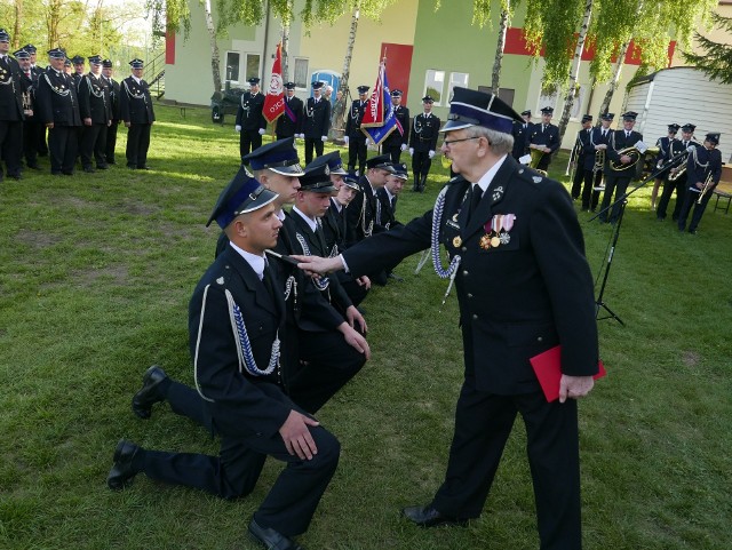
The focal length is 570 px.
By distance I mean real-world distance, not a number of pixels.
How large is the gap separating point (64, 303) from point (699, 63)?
57.3ft

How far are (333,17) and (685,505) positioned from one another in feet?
73.7

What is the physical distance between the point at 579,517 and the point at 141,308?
14.6 ft

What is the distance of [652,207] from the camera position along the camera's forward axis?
15.5 m

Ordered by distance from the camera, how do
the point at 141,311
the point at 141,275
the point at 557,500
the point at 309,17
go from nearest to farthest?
the point at 557,500, the point at 141,311, the point at 141,275, the point at 309,17

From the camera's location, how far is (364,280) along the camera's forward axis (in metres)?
5.79

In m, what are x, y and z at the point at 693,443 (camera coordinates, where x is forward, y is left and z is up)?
(4.47, -2.57, -1.32)

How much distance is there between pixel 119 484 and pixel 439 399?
2502mm

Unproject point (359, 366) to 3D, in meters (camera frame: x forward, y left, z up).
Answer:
(3.88, 0.04, -0.62)

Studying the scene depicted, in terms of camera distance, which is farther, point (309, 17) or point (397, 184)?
point (309, 17)

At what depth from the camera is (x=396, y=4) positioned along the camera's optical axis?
26.9 meters

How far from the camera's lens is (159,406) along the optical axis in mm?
4148

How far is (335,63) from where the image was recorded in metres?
27.8

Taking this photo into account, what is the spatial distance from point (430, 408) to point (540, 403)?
77.8 inches

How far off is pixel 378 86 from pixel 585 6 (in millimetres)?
9853

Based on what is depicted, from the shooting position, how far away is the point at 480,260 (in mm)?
2641

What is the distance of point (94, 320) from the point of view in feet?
17.4

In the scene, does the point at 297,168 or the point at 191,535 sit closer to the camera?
the point at 191,535

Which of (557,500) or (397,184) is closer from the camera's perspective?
(557,500)

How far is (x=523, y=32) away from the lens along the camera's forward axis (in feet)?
76.8

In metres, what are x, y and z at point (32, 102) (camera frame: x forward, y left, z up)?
(10.48, 6.13, 3.17)

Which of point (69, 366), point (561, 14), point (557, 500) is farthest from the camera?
point (561, 14)

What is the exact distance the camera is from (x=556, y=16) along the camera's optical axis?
1934 centimetres
